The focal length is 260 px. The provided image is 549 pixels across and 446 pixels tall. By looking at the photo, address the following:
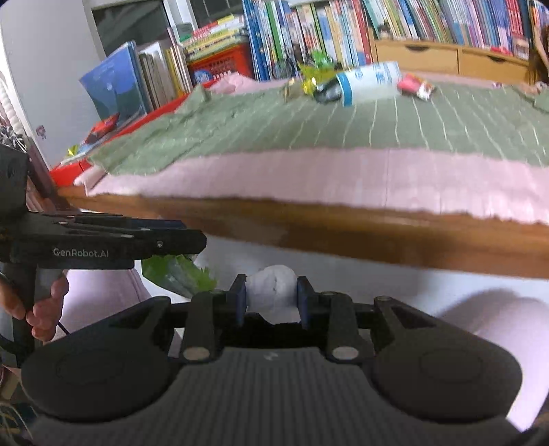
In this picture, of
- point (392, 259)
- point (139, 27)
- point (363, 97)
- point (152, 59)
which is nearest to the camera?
point (392, 259)

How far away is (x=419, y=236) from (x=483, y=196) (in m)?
0.06

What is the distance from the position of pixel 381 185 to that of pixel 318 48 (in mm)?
640

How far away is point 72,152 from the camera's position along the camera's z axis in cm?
48.5

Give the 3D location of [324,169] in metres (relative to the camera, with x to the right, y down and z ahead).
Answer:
(0.046, -0.043, 0.221)

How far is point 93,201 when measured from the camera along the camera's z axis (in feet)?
1.21

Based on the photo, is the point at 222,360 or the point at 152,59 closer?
the point at 222,360

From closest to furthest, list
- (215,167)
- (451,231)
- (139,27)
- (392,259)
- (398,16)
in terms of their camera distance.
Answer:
(451,231), (392,259), (215,167), (398,16), (139,27)

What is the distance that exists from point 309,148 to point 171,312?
0.22 meters

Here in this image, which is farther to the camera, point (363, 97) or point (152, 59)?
point (152, 59)

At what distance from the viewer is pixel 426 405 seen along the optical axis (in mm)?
33

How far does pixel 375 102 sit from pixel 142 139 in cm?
41.7

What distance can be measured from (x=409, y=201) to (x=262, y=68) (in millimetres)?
695

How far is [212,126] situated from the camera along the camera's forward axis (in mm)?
405

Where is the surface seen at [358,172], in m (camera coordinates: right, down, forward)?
(0.072, -0.038, 0.204)

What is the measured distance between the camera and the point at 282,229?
217mm

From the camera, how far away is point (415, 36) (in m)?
0.49

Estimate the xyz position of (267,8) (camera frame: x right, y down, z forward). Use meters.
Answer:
(-0.014, -0.610, 0.556)

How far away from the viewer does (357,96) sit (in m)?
0.33

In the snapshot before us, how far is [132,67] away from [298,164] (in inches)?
22.09

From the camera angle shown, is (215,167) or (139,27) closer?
(215,167)

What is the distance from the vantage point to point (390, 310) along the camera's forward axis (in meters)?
0.08

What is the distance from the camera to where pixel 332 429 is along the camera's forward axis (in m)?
0.03
